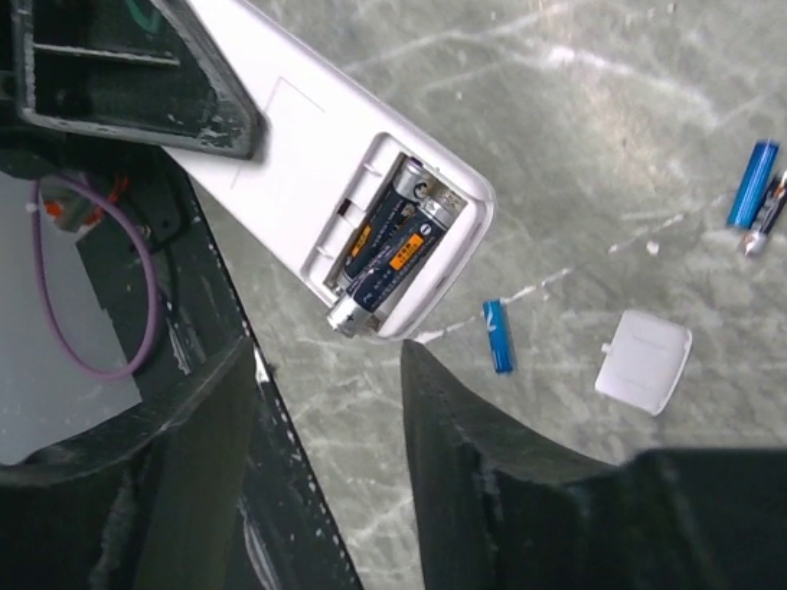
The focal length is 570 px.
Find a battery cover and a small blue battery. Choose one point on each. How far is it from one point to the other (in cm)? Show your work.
Battery cover: at (649, 348), depth ≈ 30.5 cm
Small blue battery: at (748, 199), depth ≈ 27.8 cm
Offset across the image ≈ 8.4 cm
Depth offset = 30.5 − 27.8 = 2.7 cm
Total distance = √(offset across the image² + depth offset²) = √(8.4² + 2.7²) = 8.8 cm
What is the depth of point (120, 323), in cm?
46.4
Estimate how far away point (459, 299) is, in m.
0.350
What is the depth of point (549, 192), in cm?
32.6
